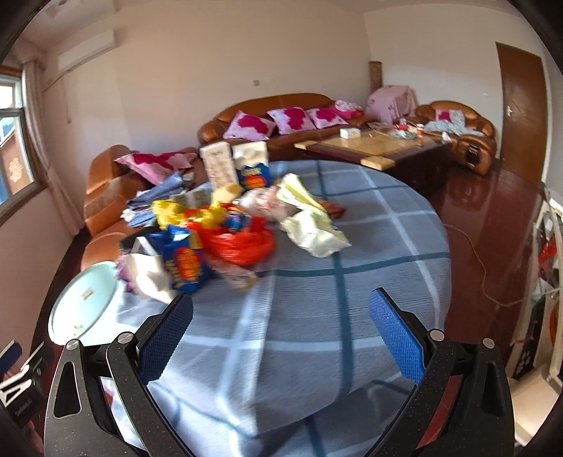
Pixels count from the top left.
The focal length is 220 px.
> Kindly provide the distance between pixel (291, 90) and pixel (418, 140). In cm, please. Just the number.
210.4
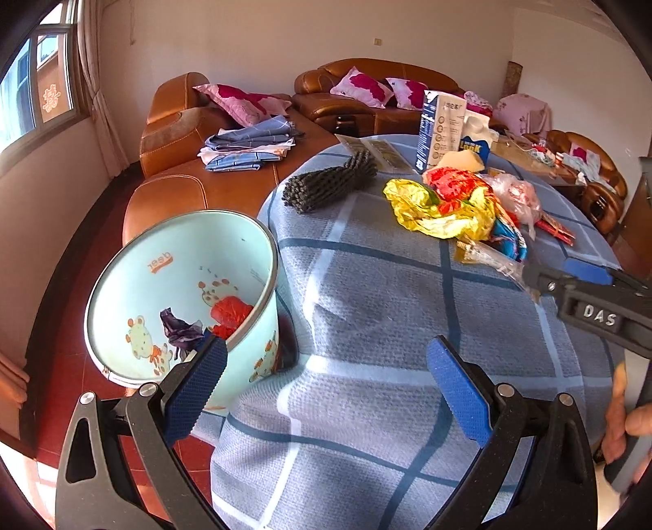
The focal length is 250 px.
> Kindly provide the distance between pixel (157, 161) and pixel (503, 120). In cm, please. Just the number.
393.7
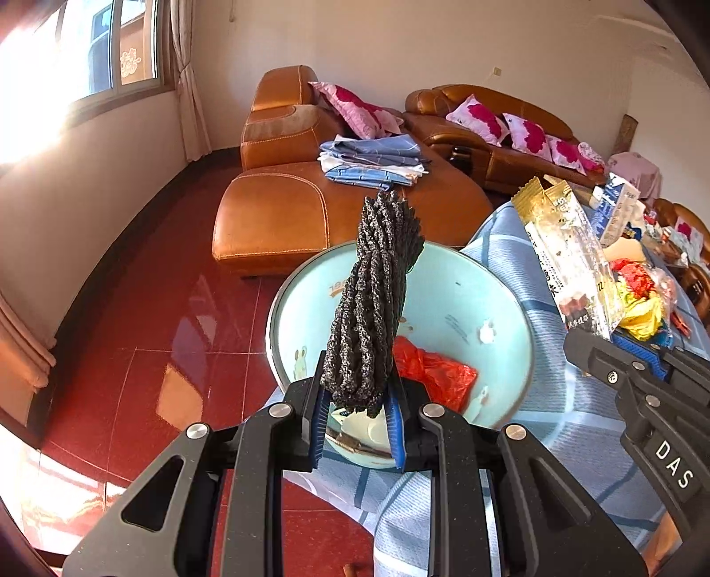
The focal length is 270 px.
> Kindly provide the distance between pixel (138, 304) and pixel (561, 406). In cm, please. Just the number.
138.9
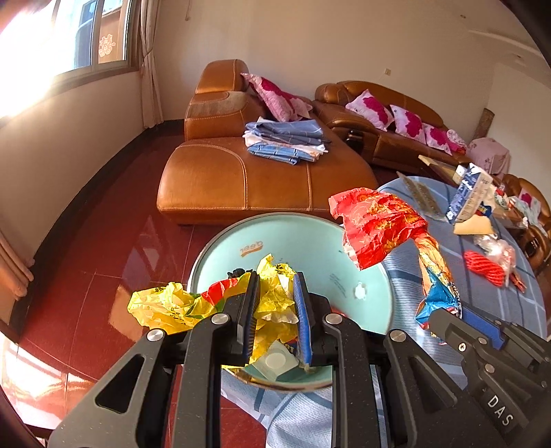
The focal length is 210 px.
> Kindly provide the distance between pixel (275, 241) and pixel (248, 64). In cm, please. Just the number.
247.0
